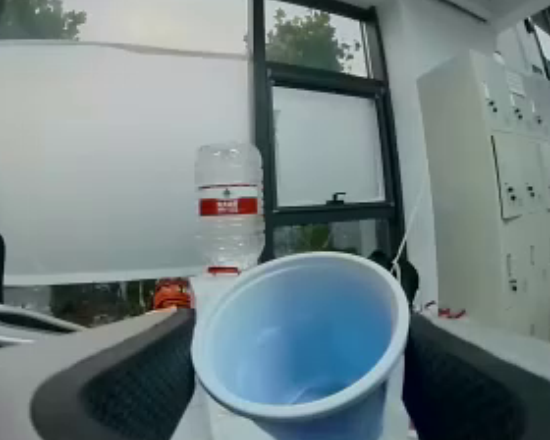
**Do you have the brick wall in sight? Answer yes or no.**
no

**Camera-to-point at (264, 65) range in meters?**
1.47 m

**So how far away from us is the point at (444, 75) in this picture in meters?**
1.31 m

